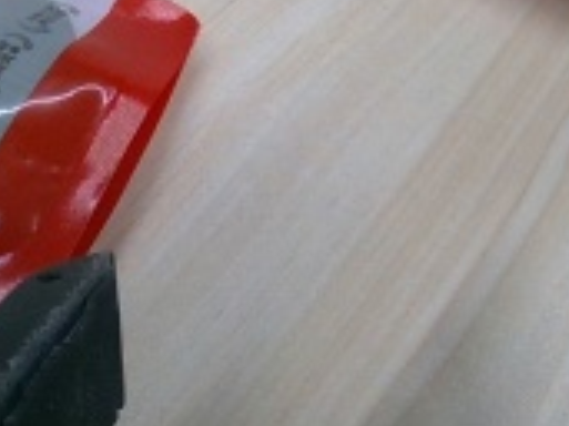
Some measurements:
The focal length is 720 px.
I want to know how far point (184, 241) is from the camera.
approx. 14.3 cm
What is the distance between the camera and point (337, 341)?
approx. 13.6 cm
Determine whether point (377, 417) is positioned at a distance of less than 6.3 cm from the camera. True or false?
false
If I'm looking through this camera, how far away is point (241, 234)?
approx. 14.5 cm
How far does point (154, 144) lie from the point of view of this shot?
approx. 15.4 cm
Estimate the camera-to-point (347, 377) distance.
approx. 13.3 cm
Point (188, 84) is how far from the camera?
approx. 16.2 cm
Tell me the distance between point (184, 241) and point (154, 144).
approx. 2.4 cm
